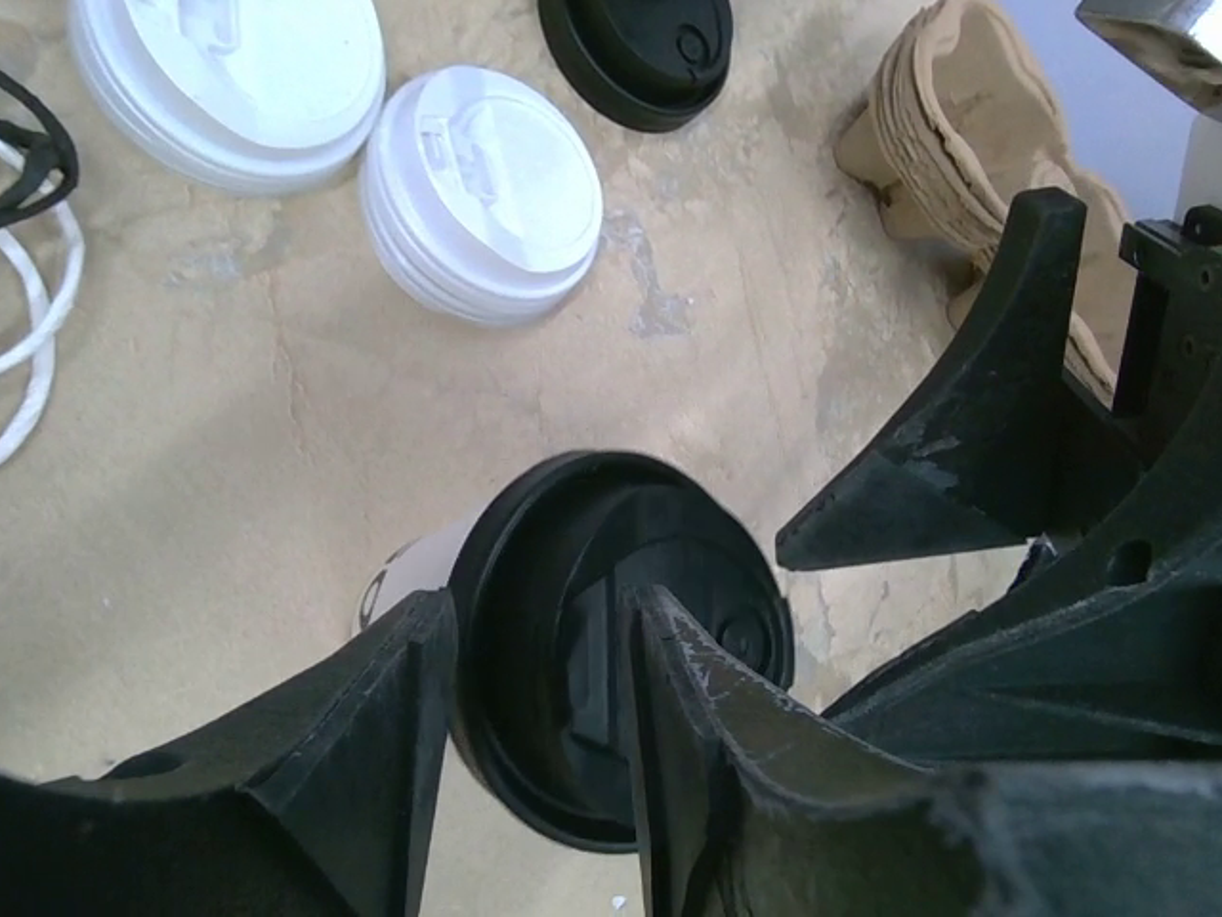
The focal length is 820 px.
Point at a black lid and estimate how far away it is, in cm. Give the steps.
Pixel: (640, 48)
Endpoints: (558, 65), (728, 65)
Apparent size = 728 - 558 = 170 px
Real size ≈ 7.2 cm
Distance from the camera = focal length × real size / apparent size = 820 × 7.2 / 170 = 34.7 cm
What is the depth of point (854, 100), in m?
0.429
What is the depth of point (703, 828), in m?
0.072
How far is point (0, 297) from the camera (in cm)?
22.2
